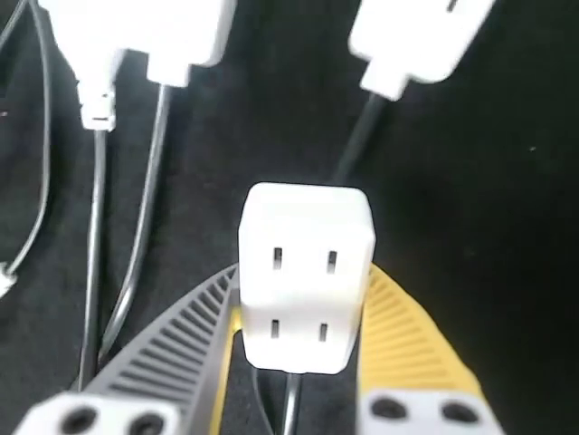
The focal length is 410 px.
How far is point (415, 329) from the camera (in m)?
0.10
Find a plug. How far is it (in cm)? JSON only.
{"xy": [306, 236], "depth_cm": 10.1}
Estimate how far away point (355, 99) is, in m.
0.14
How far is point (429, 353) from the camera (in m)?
0.09
